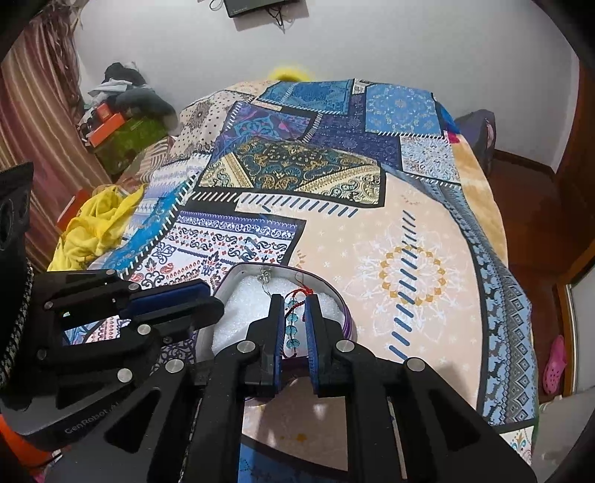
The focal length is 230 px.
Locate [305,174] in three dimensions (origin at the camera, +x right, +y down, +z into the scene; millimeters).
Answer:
(19, -83, 261)

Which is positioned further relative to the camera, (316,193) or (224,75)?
(224,75)

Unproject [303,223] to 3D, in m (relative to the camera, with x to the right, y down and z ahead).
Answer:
(0.014, -0.023, 0.228)

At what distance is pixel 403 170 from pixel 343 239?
0.28 m

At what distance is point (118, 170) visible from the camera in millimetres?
1310

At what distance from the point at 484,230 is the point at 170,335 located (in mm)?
426

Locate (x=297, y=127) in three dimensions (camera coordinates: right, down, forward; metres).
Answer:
(0.020, -0.284, 0.500)

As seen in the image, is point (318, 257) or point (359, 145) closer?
point (318, 257)

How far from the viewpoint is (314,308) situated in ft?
0.34

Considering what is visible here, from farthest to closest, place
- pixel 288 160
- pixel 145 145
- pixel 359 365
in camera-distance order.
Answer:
1. pixel 145 145
2. pixel 288 160
3. pixel 359 365

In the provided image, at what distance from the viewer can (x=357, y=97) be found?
52.3 centimetres

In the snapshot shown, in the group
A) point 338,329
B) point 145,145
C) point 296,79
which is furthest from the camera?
point 145,145

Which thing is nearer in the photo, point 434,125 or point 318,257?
point 318,257

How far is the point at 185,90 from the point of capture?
1210 mm

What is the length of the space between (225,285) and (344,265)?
9.5 centimetres

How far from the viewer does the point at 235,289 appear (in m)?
0.17

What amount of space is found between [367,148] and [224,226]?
1.162ft

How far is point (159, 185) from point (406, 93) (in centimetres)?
68.9

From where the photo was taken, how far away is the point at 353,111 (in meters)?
0.51

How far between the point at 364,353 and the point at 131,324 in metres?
0.11

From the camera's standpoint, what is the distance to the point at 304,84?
61.4 cm

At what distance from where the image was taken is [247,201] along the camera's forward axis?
257mm

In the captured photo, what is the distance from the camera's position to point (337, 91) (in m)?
0.57
